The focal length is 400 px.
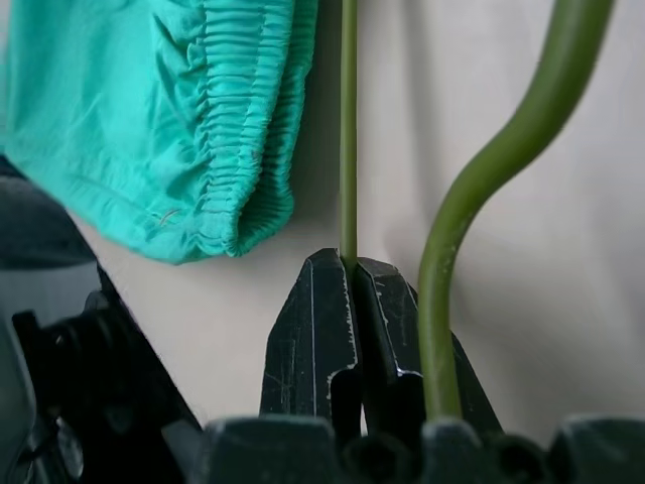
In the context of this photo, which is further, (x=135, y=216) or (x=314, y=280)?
(x=135, y=216)

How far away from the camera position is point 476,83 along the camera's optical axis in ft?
0.344

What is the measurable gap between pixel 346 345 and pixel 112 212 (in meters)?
0.162

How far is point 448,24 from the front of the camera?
107mm

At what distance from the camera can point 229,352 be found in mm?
175

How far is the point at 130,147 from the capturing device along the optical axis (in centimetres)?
17.7

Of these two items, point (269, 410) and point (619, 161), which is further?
point (619, 161)

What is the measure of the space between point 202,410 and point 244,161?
136 millimetres

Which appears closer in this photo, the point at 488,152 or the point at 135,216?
the point at 488,152

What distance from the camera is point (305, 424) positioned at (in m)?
0.049

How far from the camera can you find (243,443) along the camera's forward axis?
4.7cm

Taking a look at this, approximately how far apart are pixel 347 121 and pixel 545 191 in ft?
0.173

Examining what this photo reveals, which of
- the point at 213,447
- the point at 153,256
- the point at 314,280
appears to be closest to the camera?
the point at 213,447

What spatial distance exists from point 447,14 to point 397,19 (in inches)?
0.58

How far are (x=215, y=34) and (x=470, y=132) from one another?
75 mm

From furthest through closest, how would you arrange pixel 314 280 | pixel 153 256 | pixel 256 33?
pixel 153 256, pixel 256 33, pixel 314 280

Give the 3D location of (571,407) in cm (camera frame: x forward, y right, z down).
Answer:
(9.9, 6.4, 4.2)

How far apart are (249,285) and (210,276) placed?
2.7cm

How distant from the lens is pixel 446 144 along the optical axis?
110 mm

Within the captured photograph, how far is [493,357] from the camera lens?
10.8 cm

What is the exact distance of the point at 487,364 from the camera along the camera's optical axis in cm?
10.9

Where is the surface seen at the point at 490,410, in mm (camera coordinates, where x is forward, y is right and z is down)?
(57, 25, 25)

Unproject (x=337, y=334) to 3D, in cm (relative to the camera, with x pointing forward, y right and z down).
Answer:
(6.3, 0.3, 1.5)
